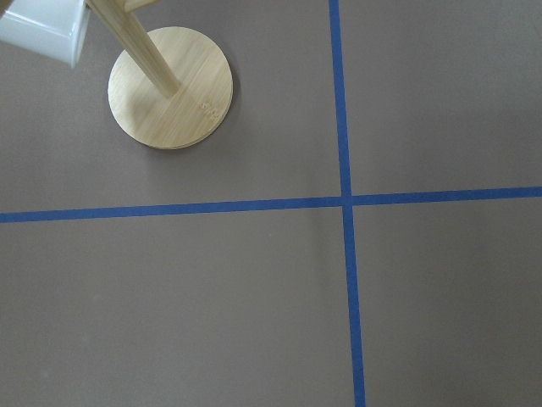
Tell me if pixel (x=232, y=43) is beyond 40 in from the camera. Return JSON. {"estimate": false}
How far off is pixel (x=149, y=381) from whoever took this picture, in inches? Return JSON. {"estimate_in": 15.0}
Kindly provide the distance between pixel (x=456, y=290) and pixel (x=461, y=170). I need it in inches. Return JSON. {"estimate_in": 4.6}
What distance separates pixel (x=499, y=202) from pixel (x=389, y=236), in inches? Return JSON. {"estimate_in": 4.4}
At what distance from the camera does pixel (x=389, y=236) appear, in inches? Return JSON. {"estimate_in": 15.0}
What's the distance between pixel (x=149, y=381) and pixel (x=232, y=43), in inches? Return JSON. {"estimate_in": 13.8}
